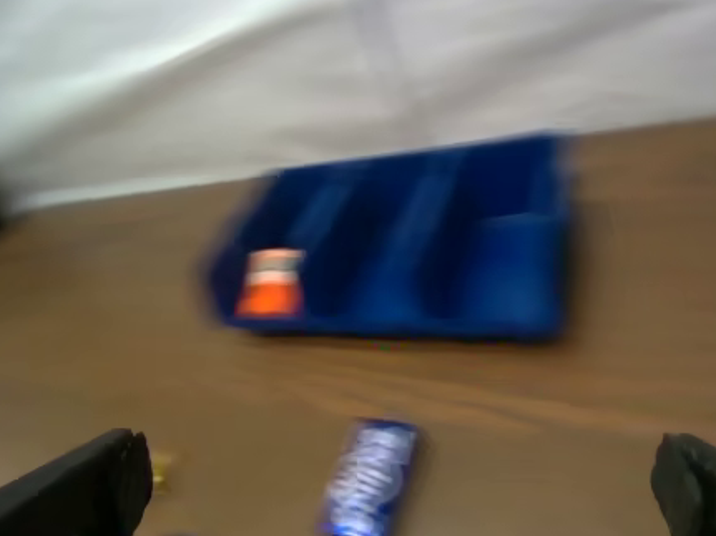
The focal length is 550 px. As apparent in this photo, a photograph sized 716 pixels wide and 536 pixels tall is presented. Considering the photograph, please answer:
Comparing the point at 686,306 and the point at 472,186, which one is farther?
the point at 472,186

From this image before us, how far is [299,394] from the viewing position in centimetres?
43.4

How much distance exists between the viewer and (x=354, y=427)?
0.389 metres

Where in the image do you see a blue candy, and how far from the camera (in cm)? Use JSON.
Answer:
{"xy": [372, 480], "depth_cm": 32.4}

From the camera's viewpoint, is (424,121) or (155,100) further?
(155,100)

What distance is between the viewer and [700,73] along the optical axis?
0.449 meters

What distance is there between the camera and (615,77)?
18.88 inches

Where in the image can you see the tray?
(404, 249)

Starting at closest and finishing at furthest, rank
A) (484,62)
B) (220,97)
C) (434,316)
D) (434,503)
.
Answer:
1. (434,503)
2. (434,316)
3. (484,62)
4. (220,97)

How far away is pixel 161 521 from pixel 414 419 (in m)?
0.195

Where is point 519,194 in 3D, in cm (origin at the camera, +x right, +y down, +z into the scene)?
(14.0, -6.3, 46.1)

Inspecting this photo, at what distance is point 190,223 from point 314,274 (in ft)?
1.191

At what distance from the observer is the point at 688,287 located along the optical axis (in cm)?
35.9

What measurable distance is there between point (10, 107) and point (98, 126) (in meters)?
0.149

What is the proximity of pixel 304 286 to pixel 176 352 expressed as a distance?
18.6cm

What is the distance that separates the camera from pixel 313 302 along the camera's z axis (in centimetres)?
43.2

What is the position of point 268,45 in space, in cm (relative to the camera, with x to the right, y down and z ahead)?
(-9.6, -24.2, 60.2)

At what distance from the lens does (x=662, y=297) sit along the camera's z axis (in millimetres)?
361

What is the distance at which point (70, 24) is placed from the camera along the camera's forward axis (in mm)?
695
